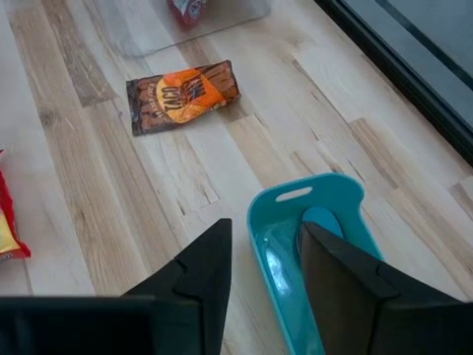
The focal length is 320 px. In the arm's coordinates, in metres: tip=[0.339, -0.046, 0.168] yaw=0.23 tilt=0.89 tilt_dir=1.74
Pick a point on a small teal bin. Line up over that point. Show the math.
Small teal bin: pixel (337, 193)
Spot straight below the gripper: (234, 309)
Offset right in the picture ≈ 0.088 m
Offset up in the picture ≈ 0.090 m
Picture right, in the arm's axes = (cos(yaw), sin(yaw)) = (cos(0.23), sin(0.23)) = (0.974, 0.228)
Picture up, in the arm's axes = (-sin(yaw), cos(yaw)) = (-0.228, 0.974)
Move = offset right × picture right + offset up × picture up = 0.088 × (0.974, 0.228) + 0.090 × (-0.228, 0.974) = (0.065, 0.108) m
Goal = tip + move = (0.339, -0.046) + (0.065, 0.108) = (0.404, 0.062) m
Length of the move = √(0.065² + 0.108²) = 0.126 m
Lined up already (within 0.02 m)? 0.126 ≥ 0.02, so no
